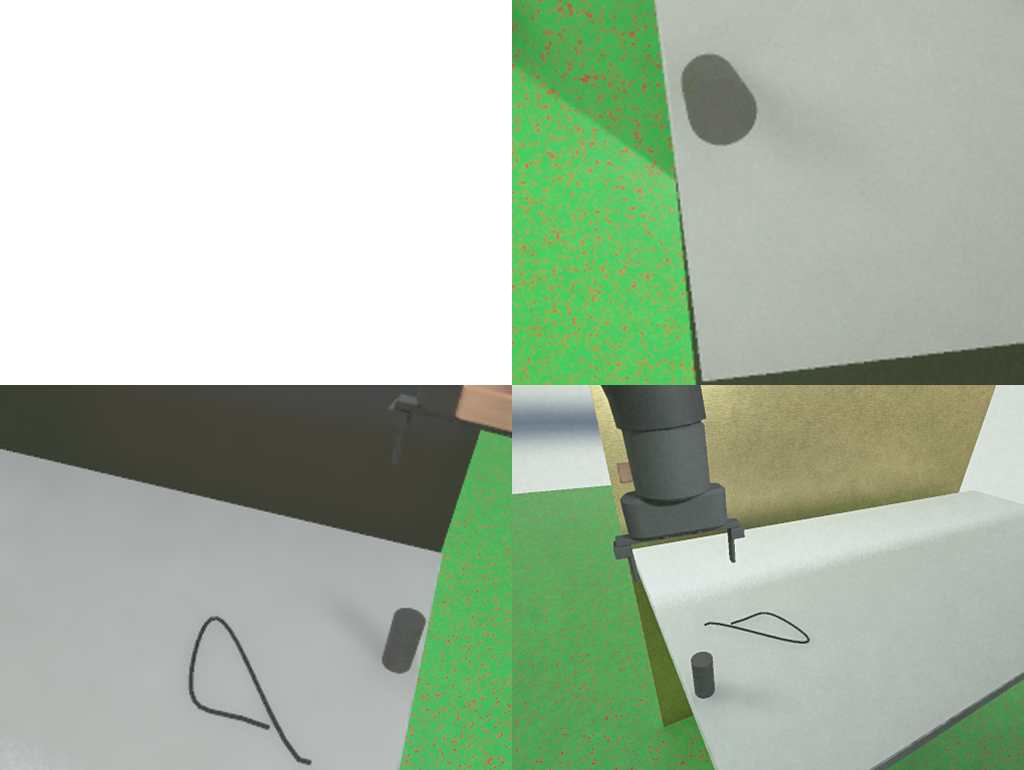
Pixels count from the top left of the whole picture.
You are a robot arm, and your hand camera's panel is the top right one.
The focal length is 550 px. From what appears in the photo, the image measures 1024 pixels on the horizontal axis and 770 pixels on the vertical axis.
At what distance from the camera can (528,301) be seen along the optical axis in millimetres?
1323

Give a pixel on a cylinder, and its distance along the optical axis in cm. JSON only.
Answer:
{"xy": [718, 100], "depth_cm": 23.8}

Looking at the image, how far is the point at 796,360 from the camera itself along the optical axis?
0.390 m

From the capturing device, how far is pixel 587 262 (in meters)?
1.312

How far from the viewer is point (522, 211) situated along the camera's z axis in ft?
4.021

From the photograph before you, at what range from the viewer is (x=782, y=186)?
33.5cm

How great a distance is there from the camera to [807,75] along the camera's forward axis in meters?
0.310

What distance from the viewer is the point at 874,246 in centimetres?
36.4

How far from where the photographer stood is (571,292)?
4.382 feet
